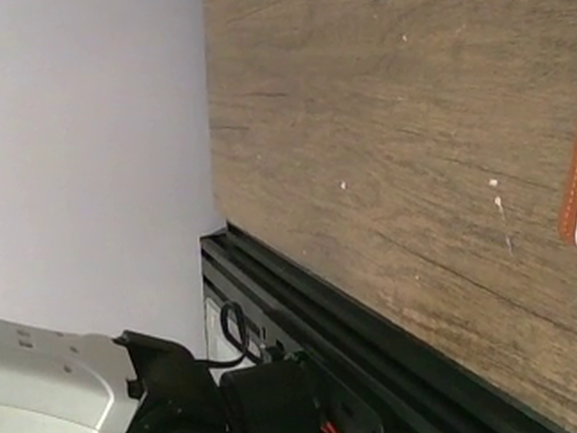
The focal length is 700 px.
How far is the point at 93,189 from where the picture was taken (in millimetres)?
701

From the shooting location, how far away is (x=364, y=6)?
1.231ft

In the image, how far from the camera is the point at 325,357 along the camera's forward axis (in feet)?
1.54

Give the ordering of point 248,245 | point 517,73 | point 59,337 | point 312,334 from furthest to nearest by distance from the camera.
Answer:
point 248,245 → point 312,334 → point 59,337 → point 517,73

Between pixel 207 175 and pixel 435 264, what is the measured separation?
1.434 ft

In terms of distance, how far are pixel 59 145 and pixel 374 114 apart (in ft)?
1.33

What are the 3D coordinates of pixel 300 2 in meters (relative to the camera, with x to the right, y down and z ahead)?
(0.007, -0.137, 0.449)

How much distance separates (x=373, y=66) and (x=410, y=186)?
0.07 meters

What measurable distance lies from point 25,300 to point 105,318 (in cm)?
8.4

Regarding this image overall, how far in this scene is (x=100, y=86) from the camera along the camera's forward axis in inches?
26.87

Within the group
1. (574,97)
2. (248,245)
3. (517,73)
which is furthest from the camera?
(248,245)

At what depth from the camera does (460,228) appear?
1.052ft

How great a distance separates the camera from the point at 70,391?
372 millimetres

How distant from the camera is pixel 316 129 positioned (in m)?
0.45

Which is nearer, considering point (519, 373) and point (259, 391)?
point (519, 373)

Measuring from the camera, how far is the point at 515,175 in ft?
0.93

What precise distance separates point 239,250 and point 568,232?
1.419 ft

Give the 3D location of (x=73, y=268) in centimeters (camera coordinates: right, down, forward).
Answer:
(-22.2, 5.3, 71.2)

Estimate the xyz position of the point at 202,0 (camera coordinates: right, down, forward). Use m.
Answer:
(-0.080, -0.198, 0.640)

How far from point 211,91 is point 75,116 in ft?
0.46

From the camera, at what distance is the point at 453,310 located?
333 mm

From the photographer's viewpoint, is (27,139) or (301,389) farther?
(27,139)

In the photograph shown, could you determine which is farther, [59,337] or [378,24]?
[59,337]
